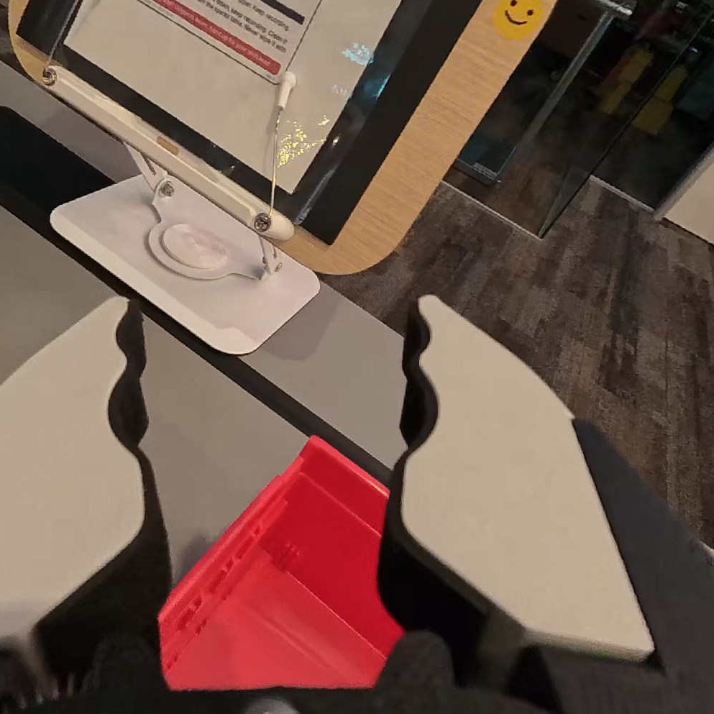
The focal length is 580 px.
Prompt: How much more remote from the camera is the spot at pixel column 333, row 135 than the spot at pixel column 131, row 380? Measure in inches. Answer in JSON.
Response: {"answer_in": 10.3}

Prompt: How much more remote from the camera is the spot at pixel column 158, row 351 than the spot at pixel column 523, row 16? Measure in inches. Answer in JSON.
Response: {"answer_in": 4.4}

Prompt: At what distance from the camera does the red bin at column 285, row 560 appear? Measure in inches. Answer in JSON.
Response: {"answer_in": 14.0}

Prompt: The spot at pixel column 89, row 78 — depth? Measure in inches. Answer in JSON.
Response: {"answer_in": 14.9}

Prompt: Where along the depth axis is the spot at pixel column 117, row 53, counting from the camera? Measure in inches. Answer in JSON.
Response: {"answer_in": 14.7}

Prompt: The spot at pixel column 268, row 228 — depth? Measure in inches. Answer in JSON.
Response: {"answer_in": 14.3}

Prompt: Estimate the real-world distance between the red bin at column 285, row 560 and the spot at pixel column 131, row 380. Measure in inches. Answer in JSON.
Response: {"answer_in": 11.2}

